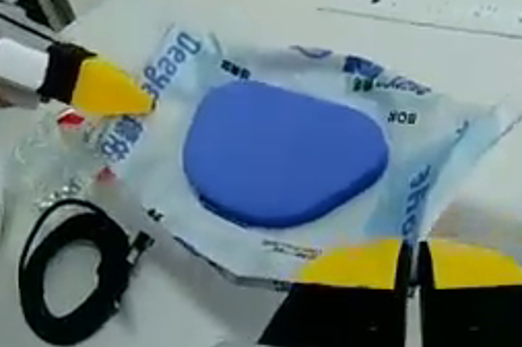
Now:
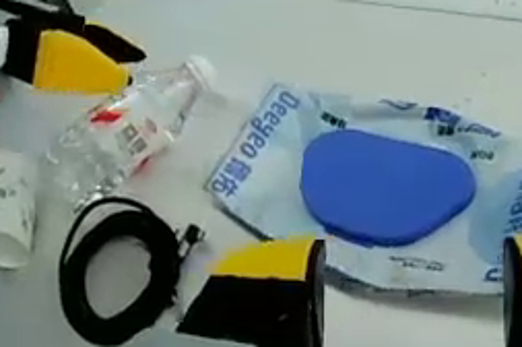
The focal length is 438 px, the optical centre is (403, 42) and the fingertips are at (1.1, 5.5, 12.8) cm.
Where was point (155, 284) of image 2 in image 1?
[103, 288]
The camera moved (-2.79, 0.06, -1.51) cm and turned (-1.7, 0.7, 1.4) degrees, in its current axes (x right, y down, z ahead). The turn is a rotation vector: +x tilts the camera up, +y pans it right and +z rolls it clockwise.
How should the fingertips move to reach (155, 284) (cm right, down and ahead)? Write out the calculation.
Match in image 1: (103, 288)
Lens distortion: too large to triangulate
Estimated depth ≈ 19.9 cm
Right of the camera ≈ -14.7 cm
Down from the camera ≈ 14.3 cm
Offset = (right, down, depth) - fingertips = (-14.7, 14.3, 19.9) - (1.1, 5.5, 12.8) = (-15.8, 8.8, 7.1) cm
Is that point where the fingertips would close? no
